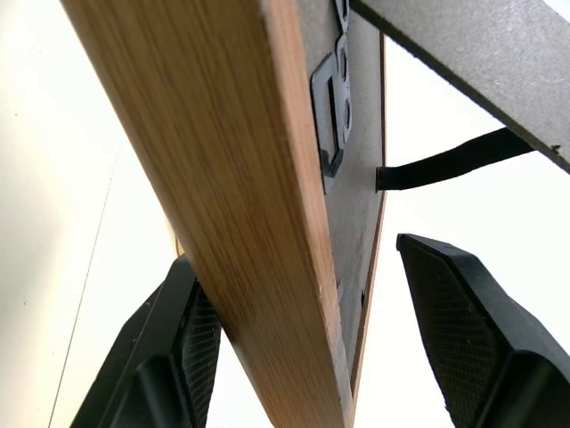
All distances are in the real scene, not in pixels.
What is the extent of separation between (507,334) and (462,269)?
16 millimetres

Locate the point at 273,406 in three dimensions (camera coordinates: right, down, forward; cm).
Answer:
(-0.2, 4.8, 8.7)

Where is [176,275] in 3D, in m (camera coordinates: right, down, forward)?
(-0.022, 0.013, 0.075)

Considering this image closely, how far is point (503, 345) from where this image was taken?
0.190 feet

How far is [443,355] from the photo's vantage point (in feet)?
0.252

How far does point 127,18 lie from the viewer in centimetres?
4.3

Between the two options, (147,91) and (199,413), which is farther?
(199,413)

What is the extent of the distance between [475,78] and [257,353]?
0.066 meters

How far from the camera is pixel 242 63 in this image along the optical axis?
44 mm

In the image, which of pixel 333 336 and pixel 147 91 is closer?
pixel 147 91

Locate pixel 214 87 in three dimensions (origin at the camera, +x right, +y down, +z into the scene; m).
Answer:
(-0.009, -0.017, 0.047)

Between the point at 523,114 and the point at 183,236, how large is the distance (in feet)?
0.214

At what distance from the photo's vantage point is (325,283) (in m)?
0.061

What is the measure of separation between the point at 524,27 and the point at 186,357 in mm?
85

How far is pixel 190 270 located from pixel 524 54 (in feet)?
0.247

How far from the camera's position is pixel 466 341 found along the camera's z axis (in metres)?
0.067

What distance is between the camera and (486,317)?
0.203 ft

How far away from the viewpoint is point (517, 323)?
0.061m

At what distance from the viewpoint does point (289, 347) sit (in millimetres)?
71

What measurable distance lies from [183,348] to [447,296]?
0.055 m
